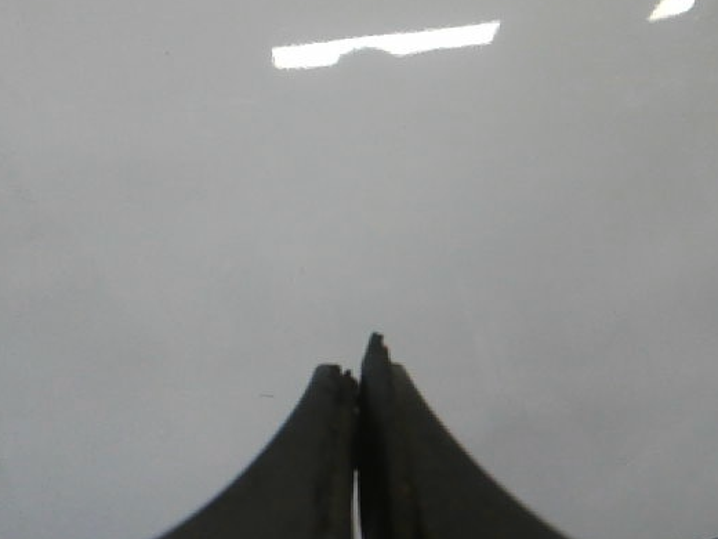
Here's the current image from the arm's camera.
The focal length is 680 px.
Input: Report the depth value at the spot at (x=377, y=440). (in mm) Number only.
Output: 100
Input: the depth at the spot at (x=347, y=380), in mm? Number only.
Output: 116
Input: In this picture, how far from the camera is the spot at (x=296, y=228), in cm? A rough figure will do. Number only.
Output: 35
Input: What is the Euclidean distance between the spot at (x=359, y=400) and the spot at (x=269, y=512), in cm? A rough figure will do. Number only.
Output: 5
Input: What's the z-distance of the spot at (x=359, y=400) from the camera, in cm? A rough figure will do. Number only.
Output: 12
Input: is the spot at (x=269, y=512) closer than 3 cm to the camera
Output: No.
